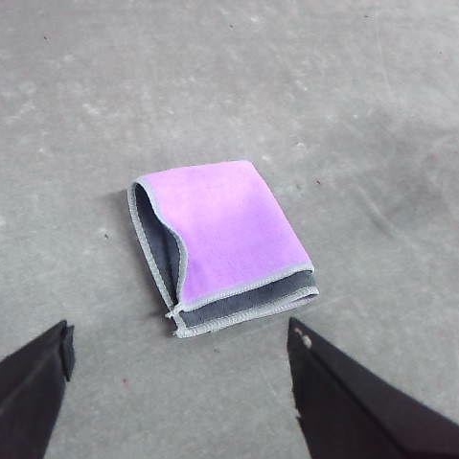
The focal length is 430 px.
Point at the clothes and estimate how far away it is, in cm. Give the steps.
Position in the image: (224, 244)
Edge pixels: (198, 166), (247, 320)
Apparent size = √((247 - 198)² + (320 - 166)²) = 162 px
Actual size ≈ 13.6 cm
Depth = focal length × actual size / apparent size = 430 × 13.6 / 162 = 36.1 cm
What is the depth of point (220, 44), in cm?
51.6
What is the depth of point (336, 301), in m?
0.36
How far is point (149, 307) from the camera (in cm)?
32.4
